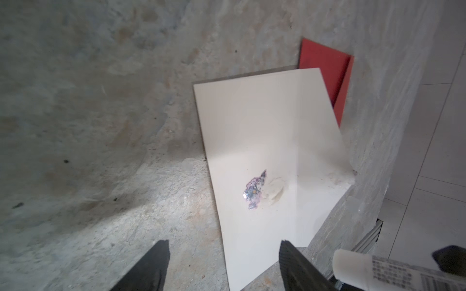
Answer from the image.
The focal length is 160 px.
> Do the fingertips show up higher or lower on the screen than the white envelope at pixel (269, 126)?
Lower
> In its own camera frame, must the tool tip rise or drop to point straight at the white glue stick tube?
Down
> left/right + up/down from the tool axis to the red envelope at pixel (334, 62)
Right by 5.2 in, up by 3.7 in
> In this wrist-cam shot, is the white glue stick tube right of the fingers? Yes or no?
Yes
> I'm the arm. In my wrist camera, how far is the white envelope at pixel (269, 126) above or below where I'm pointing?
Up by 1.5 in
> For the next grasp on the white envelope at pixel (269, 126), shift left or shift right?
Right
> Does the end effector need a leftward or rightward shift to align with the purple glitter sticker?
Right
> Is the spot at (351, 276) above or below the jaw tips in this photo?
Below
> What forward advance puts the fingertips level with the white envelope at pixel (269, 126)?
3.6 in
